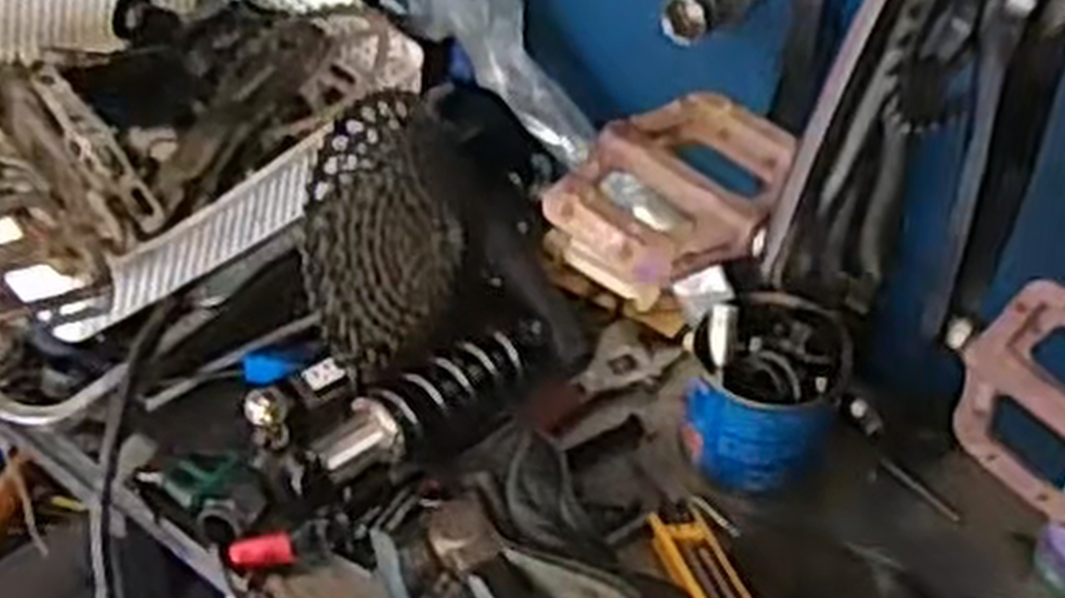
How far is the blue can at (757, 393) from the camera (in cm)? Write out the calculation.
Edge pixels: (767, 290), (767, 495)
Physical size ≈ 13.6 cm
Size in pixels = 495 - 290 = 205 px
Focal length ≈ 1430 px
Distance from the camera = focal length · physical size / size in pixels = 1430 · 13.6 / 205 = 94.9 cm
